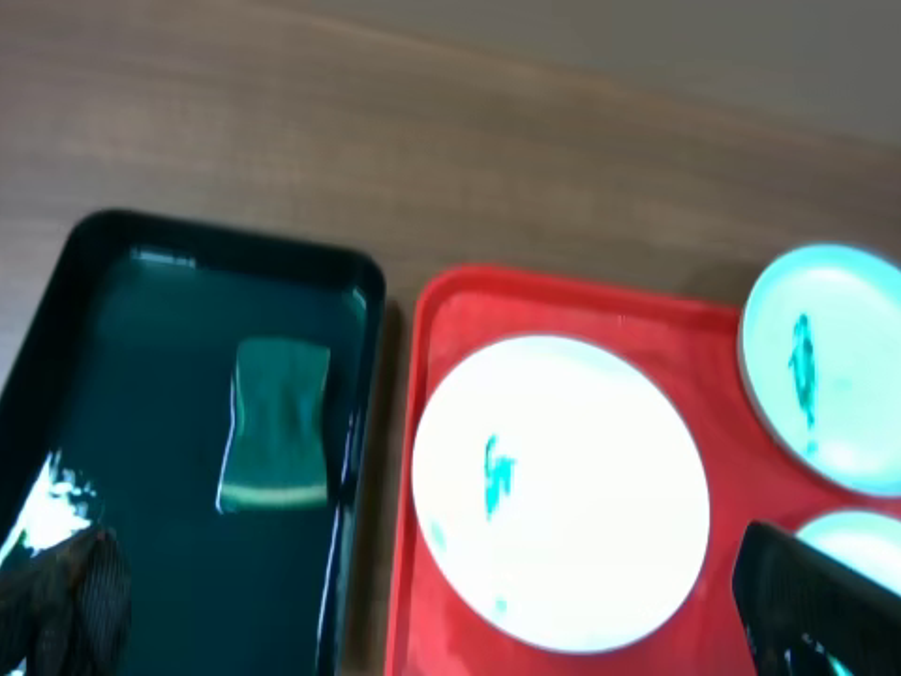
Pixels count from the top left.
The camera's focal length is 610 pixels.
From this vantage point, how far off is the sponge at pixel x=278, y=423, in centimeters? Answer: approx. 33.4 cm
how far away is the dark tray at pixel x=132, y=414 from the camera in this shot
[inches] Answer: approx. 13.6 in
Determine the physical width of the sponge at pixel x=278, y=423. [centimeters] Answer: approx. 4.9 cm
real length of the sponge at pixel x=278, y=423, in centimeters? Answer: approx. 9.6 cm
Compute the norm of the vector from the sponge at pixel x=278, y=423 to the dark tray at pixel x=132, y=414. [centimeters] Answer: approx. 8.8 cm
